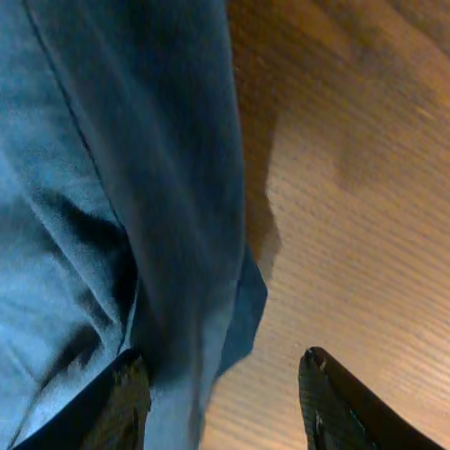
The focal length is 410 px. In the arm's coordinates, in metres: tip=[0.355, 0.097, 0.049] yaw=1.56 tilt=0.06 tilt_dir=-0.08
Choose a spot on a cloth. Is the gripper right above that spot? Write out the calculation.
Cloth: at (34, 249)
Spot straight below the gripper: (222, 261)
Error right in the image ~ -0.062 m
Error up in the image ~ 0.004 m
Image right, in the arm's axes = (cos(yaw), sin(yaw)) = (cos(1.56), sin(1.56)) = (0.011, 1.000)
Image up, in the arm's axes = (-sin(yaw), cos(yaw)) = (-1.000, 0.011)
Move = error right * image right + error up * image up = -0.062 * (0.011, 1.000) + 0.004 * (-1.000, 0.011) = (-0.005, -0.062) m
Goal = tip + move = (0.355, 0.097) + (-0.005, -0.062) = (0.350, 0.035) m
Distance to move = sqrt((-0.005)**2 + (-0.062)**2) = 0.062 m
Lined up (within 0.02 m)? 0.062 >= 0.02, so no
